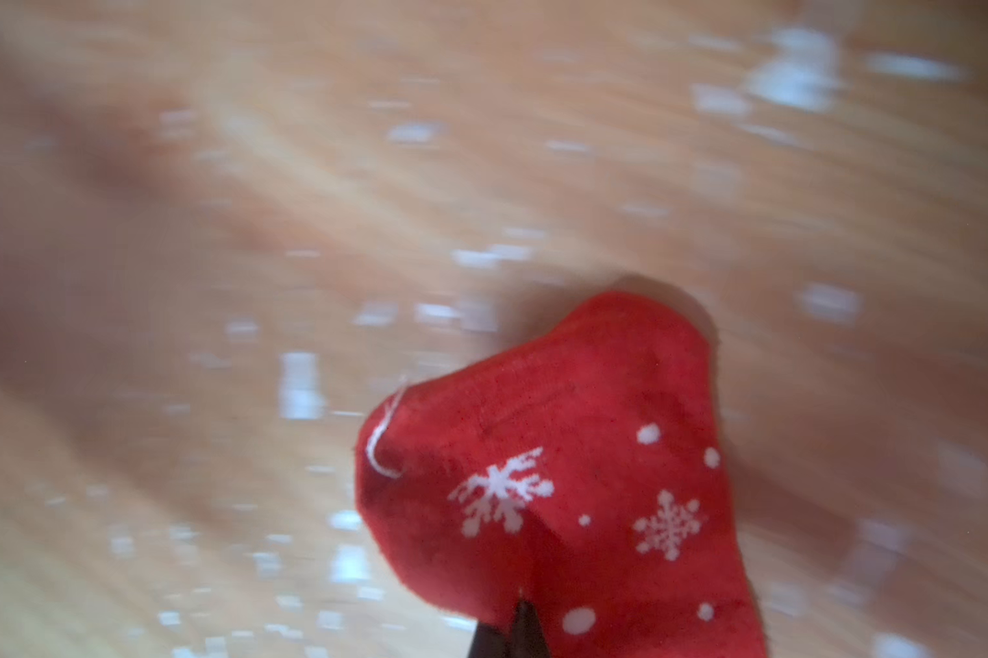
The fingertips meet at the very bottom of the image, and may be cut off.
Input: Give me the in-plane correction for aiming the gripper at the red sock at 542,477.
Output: right: 0.6 cm; up: 3.0 cm
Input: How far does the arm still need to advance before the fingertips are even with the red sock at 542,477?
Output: approximately 1.1 cm
